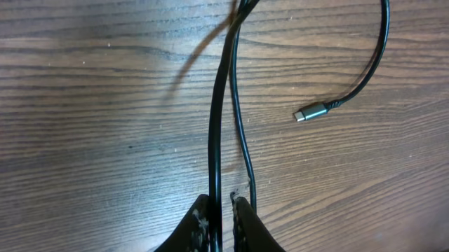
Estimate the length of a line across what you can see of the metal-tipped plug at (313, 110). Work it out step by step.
True size ≈ 3.0 cm
Edge pixels: (295, 117), (325, 106)
Size in pixels = sqrt((325 - 295)^2 + (117 - 106)^2) = 32 px
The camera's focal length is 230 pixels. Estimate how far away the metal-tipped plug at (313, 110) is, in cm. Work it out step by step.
Distance from the camera = focal length * true size / size in pixels = 230 * 3.0 / 32 = 21.6 cm
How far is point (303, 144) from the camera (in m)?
0.221
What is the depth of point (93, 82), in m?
0.150
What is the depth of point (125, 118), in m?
0.163
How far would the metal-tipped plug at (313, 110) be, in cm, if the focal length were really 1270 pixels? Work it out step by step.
Distance from the camera = focal length * true size / size in pixels = 1270 * 3.0 / 32 = 119.1 cm
